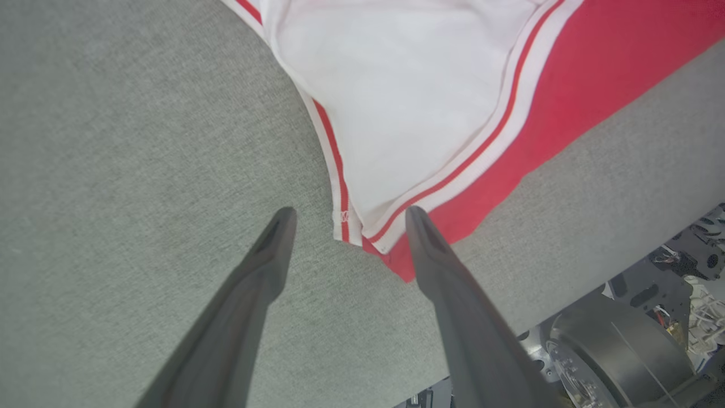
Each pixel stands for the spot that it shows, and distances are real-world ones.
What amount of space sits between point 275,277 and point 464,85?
0.13 meters

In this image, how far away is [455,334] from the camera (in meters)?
0.07

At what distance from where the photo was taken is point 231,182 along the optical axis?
15.1cm

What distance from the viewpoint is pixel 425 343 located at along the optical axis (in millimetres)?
185

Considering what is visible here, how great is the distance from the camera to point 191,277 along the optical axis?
0.16 metres

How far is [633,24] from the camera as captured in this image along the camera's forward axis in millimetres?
146

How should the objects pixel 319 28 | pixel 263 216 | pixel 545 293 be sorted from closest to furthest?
1. pixel 319 28
2. pixel 263 216
3. pixel 545 293

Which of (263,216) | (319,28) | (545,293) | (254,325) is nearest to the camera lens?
(254,325)

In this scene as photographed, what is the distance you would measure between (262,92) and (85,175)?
110mm

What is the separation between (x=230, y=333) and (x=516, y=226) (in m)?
0.17

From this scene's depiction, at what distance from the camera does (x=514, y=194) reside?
0.551 ft

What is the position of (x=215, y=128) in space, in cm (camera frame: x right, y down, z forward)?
(-7.8, -3.4, 14.6)

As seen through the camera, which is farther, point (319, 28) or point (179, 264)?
point (179, 264)

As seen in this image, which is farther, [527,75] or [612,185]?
[612,185]

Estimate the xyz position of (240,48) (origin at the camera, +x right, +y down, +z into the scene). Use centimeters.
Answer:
(-6.3, -7.5, 14.2)

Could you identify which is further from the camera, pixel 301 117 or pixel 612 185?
pixel 612 185

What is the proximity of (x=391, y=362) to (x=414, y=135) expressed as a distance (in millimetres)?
151

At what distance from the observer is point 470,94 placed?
0.472 ft

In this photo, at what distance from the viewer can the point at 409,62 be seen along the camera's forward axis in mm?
138

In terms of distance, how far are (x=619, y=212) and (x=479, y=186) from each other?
0.365ft

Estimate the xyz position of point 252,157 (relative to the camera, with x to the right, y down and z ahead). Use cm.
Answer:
(-5.9, -1.9, 14.9)

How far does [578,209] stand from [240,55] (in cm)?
22.2

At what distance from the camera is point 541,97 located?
0.475ft
